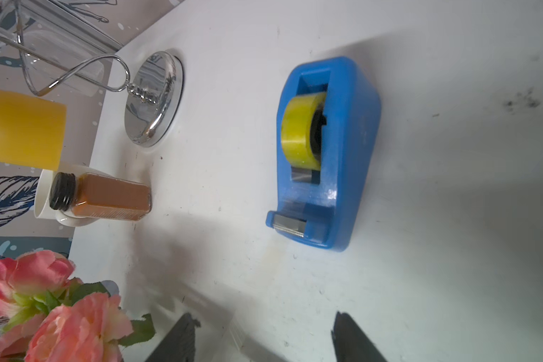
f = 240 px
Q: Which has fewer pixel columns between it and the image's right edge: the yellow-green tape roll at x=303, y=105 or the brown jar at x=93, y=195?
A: The yellow-green tape roll
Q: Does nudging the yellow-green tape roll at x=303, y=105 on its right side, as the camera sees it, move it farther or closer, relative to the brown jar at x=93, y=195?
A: Closer
